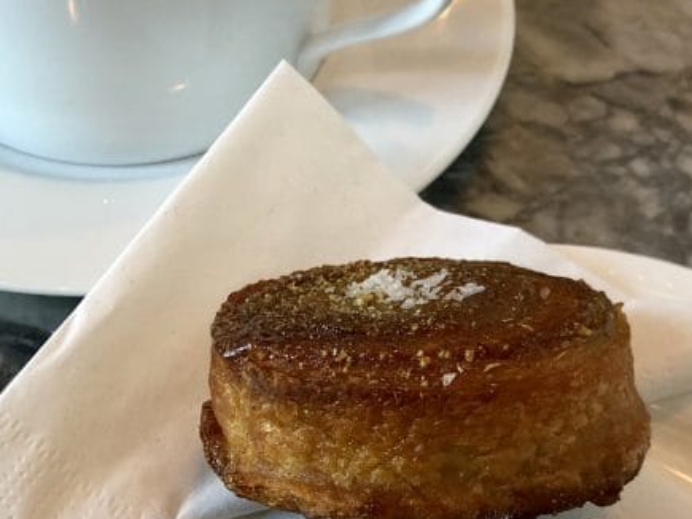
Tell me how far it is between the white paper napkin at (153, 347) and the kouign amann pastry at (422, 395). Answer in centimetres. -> The segment joining the white paper napkin at (153, 347) and the kouign amann pastry at (422, 395) has a length of 6.1 cm.
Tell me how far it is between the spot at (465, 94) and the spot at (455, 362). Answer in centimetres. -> The segment joining the spot at (465, 94) and the spot at (455, 362) has a length of 9.8 cm.
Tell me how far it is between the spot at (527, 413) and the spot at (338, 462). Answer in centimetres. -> The segment joining the spot at (527, 413) and the spot at (338, 462) has a length of 3.3 cm.
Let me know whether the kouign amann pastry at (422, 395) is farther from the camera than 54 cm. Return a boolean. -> false
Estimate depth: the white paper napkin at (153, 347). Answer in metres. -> Relative to the camera, the white paper napkin at (153, 347) sits at a depth of 0.348 m.
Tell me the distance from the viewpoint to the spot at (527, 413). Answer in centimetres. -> The spot at (527, 413) lies at roughly 31.4 cm from the camera.
